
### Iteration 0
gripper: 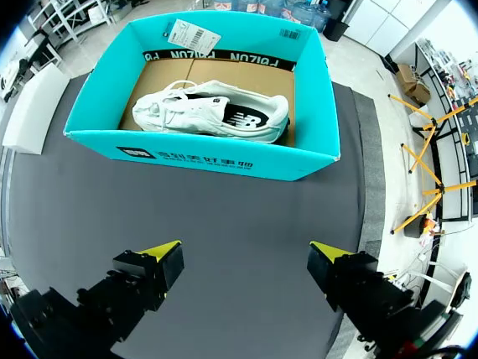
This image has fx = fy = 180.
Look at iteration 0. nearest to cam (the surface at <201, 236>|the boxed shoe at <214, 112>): the boxed shoe at <214, 112>

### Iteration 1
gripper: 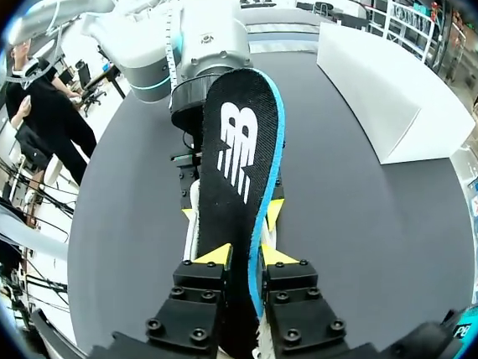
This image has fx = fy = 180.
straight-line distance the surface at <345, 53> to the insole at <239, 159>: 36.2cm
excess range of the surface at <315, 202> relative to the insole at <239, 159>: 11.7cm
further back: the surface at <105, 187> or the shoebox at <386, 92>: the surface at <105, 187>
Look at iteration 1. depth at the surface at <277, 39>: 69.8cm

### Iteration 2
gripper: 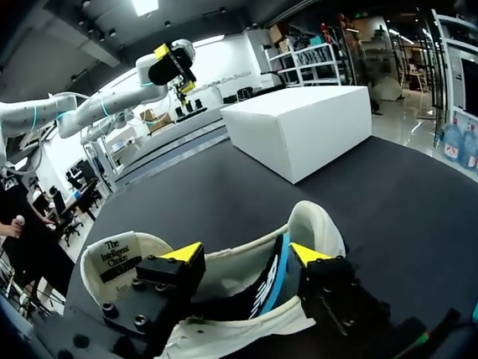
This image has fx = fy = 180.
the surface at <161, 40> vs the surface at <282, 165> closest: the surface at <282, 165>
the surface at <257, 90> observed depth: 320.8cm
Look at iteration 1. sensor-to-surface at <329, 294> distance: 16.3cm

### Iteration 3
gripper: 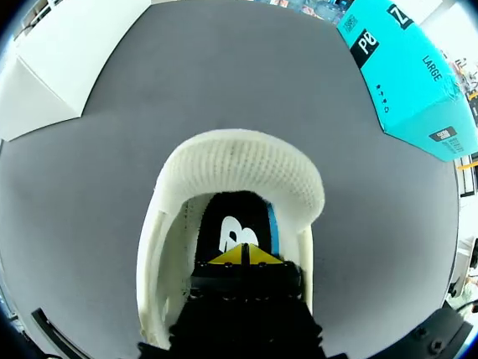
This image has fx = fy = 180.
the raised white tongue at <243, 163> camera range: 8.0cm

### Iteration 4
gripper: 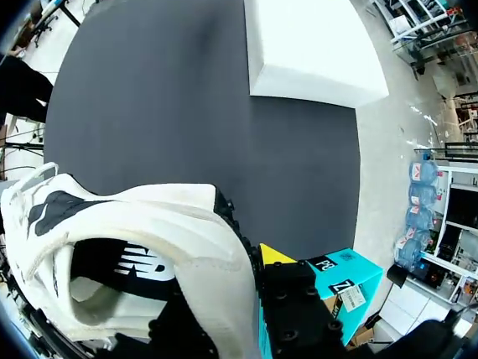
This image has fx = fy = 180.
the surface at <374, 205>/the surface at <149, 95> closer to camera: the surface at <149, 95>
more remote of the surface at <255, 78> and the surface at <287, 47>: the surface at <255, 78>

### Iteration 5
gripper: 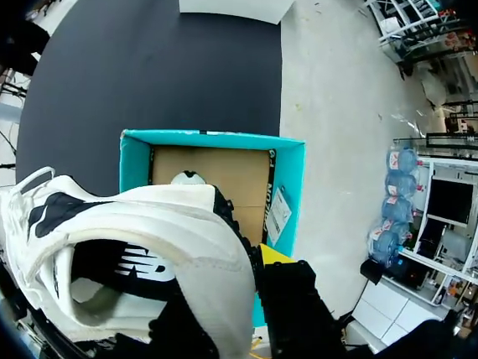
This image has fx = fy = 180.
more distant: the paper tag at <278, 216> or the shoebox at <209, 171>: the shoebox
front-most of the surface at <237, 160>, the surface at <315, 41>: the surface at <237, 160>
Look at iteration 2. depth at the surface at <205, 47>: 365.6cm
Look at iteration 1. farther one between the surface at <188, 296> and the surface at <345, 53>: the surface at <345, 53>
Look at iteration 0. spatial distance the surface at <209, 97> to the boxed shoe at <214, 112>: 5.2cm
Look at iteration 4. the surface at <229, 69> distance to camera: 35.2cm
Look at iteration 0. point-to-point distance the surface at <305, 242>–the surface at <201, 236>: 20.0cm
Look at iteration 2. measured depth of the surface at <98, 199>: 331.6cm
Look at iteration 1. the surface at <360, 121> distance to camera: 27.0cm
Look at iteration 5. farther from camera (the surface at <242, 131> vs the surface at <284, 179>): the surface at <242, 131>
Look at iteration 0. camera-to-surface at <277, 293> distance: 29.3cm
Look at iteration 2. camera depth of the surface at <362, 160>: 31.5cm
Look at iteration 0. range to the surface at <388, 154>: 119.5cm
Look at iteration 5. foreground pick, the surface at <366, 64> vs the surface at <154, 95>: the surface at <154, 95>
